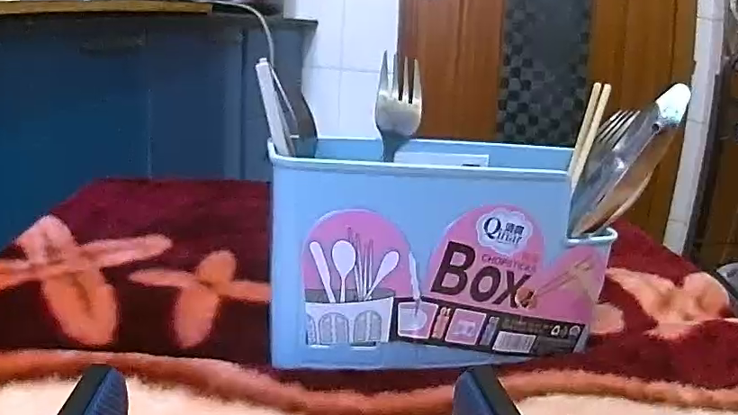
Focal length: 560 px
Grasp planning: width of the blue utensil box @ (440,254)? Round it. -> about 12 cm
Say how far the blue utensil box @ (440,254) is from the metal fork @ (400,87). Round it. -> about 10 cm
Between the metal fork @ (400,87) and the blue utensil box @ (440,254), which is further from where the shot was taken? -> the metal fork
